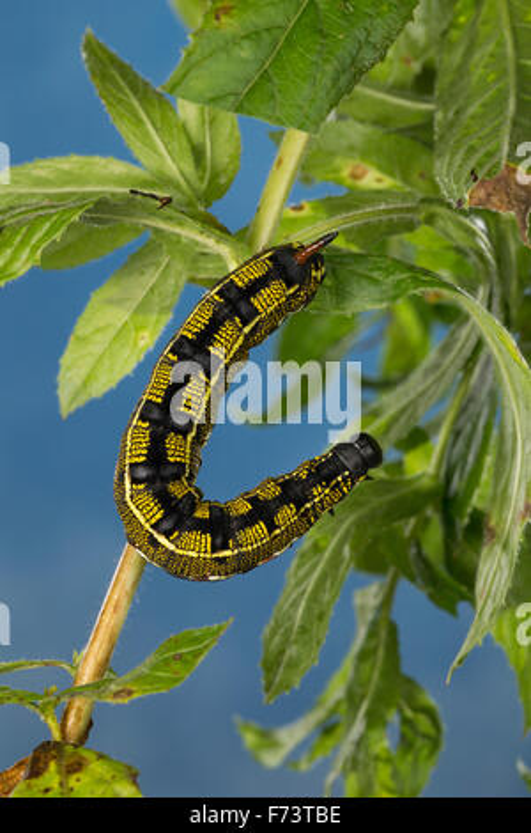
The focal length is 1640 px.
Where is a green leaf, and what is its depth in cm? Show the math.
Position in the image: (330, 575)
Edge pixels: (264, 690), (399, 479)
Size in the image = sqrt((399 - 264)^2 + (690 - 479)^2) = 250 px
Actual size ≈ 3.6 cm
Depth = focal length * actual size / size in the image = 1640 * 3.6 / 250 = 23.6 cm
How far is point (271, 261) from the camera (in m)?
0.209
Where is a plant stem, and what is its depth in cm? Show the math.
Position in the image: (103, 642)
Edge pixels: (68, 741), (135, 550)
Size in the image = sqrt((135 - 68)^2 + (741 - 550)^2) = 202 px
Actual size ≈ 2.4 cm
Depth = focal length * actual size / size in the image = 1640 * 2.4 / 202 = 19.5 cm
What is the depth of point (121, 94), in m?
0.221
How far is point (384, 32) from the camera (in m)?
0.192
